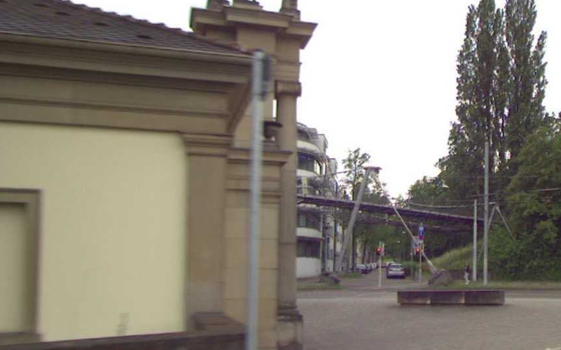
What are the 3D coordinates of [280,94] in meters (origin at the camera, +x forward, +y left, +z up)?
(17.30, -0.05, 2.00)

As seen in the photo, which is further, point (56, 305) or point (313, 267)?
point (313, 267)

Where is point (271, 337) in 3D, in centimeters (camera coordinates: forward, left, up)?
(1614, 20, -390)

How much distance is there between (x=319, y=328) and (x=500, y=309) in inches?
242

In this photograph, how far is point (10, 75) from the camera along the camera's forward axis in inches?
314

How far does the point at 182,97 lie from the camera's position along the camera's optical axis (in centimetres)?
830

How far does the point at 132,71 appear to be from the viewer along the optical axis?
8115mm

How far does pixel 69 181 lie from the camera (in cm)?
804

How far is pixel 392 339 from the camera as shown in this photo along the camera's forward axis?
17.3 metres

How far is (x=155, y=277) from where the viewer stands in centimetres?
807

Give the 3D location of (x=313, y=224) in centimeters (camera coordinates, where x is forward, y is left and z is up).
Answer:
(6989, -360, -515)

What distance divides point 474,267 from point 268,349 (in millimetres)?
43121

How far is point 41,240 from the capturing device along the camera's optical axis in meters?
7.86

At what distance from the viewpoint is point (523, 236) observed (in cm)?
5271

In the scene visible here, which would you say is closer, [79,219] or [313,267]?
[79,219]

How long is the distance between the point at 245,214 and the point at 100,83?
620cm

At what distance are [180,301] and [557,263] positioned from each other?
153ft

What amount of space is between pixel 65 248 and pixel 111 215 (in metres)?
0.63

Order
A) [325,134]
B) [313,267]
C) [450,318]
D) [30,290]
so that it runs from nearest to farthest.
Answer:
[30,290]
[450,318]
[313,267]
[325,134]

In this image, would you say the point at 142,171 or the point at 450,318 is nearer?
the point at 142,171

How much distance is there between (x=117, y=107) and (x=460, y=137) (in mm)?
67537

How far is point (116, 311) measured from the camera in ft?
26.0

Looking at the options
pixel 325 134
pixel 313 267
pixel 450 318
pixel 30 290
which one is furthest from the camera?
pixel 325 134
